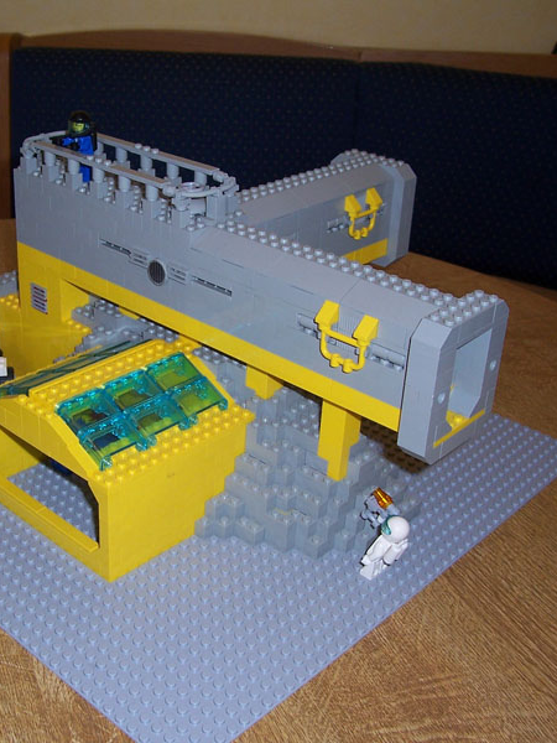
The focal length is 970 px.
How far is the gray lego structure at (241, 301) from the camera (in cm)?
61.8
